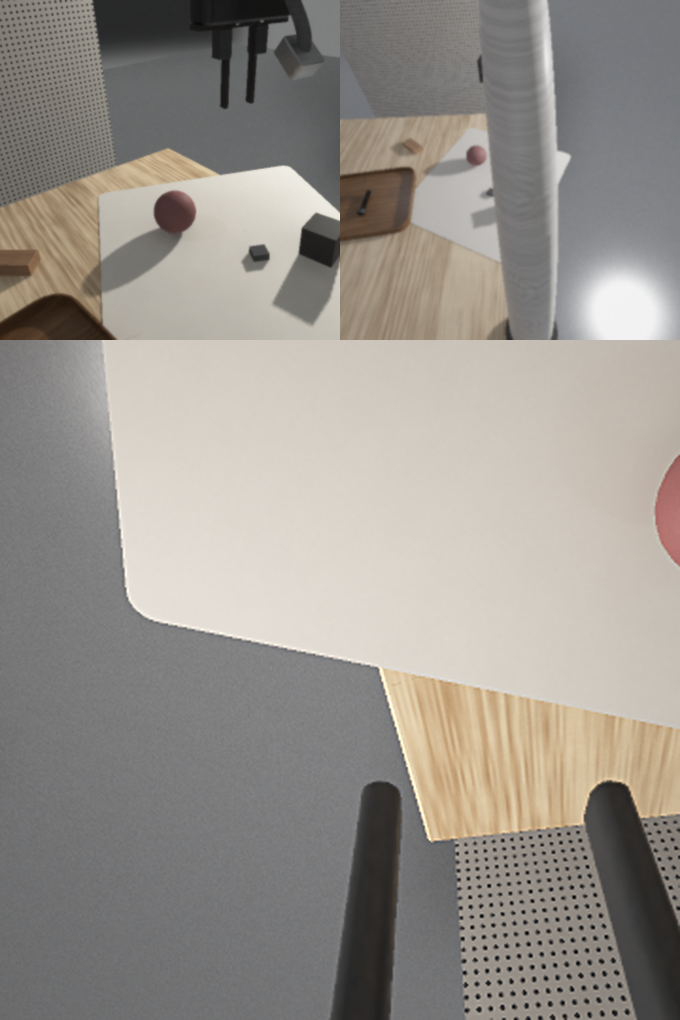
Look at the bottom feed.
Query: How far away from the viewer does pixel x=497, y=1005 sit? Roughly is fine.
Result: Pixel x=497, y=1005 sits about 51 centimetres away.
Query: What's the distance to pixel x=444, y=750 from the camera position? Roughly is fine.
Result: 31 centimetres.
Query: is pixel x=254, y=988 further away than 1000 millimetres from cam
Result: yes
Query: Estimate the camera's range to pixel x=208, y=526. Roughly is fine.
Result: I'd estimate 23 centimetres.
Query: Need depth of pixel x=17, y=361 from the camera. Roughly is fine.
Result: Pixel x=17, y=361 sits about 95 centimetres away.
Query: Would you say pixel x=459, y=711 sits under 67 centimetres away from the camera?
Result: yes
